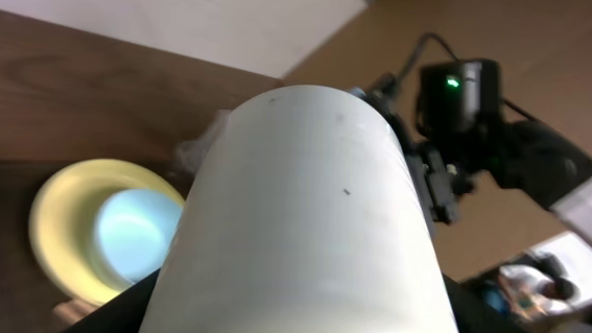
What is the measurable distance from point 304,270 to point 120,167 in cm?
42.5

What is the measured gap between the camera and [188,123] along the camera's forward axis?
0.625 m

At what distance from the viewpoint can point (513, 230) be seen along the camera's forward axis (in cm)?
91.1

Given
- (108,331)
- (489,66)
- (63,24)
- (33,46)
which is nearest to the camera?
(108,331)

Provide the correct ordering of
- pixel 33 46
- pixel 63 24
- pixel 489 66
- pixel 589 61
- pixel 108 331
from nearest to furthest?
pixel 108 331
pixel 489 66
pixel 33 46
pixel 63 24
pixel 589 61

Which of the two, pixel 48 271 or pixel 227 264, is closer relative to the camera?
pixel 227 264

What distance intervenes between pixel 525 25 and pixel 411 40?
28.6 centimetres

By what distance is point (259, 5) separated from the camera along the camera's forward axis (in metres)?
0.738

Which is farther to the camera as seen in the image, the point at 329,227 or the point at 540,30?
the point at 540,30

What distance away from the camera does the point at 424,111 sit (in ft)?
1.060

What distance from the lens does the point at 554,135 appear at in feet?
0.999

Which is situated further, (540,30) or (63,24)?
(540,30)

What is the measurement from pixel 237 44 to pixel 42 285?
0.656 m

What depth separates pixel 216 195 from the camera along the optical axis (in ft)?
0.270

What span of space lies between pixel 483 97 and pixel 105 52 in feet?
1.837

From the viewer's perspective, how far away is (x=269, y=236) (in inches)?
2.67

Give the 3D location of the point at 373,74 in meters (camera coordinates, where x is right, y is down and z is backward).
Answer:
(0.235, -0.280, -1.028)

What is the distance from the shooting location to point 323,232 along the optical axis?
6.8 cm

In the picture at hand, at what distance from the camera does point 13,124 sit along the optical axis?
1.234ft

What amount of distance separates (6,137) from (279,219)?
1.402ft

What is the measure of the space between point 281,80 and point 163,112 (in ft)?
2.012

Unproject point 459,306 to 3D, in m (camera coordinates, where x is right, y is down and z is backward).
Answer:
(0.035, 0.030, -0.071)

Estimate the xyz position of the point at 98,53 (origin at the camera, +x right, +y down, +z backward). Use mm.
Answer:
(-315, -180, -540)
